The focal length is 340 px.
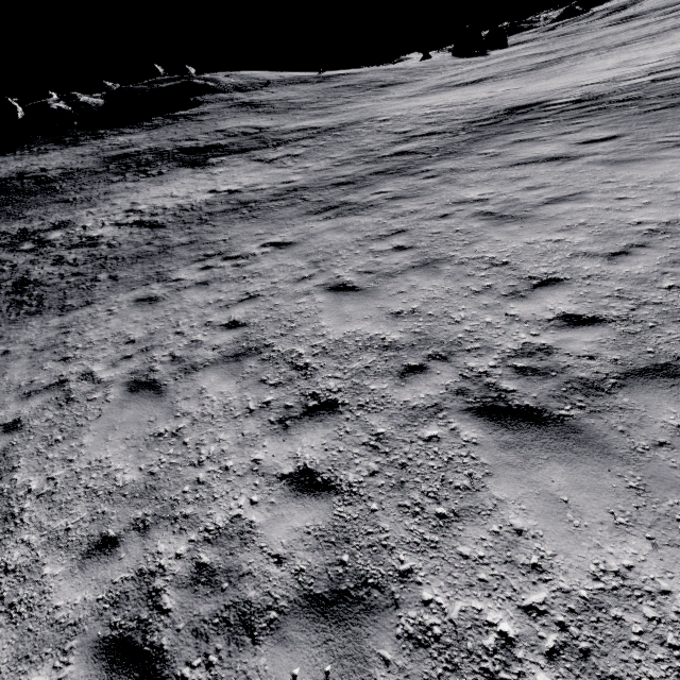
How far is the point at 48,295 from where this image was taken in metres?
11.2

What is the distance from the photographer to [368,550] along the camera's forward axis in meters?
3.01

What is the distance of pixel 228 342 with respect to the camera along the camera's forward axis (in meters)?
6.40

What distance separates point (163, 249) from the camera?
487 inches

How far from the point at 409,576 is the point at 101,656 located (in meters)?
2.70

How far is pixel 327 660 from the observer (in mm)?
2502

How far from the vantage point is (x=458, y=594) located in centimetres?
262

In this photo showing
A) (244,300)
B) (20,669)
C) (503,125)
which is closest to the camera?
(20,669)

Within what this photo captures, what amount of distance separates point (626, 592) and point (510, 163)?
39.3 ft

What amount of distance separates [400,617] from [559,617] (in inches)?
43.8

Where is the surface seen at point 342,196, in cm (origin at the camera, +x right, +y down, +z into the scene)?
(10, -540, 1274)

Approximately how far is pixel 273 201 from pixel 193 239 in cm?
379

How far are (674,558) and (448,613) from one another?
1.69 metres

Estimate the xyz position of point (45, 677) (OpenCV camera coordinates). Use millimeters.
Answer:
(-2481, 2839, 2861)

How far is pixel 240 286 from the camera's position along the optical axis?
839 centimetres

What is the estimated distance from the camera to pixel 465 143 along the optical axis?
1466cm

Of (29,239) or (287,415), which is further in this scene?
(29,239)

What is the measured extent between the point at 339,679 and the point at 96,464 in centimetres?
412

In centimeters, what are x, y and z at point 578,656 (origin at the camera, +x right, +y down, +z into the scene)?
(155, 206, 221)

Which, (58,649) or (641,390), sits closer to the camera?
(58,649)

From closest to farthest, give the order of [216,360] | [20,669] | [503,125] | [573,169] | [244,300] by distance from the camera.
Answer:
[20,669] < [216,360] < [244,300] < [573,169] < [503,125]

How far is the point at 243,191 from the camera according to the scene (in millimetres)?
16953

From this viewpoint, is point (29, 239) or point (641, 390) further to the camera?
point (29, 239)
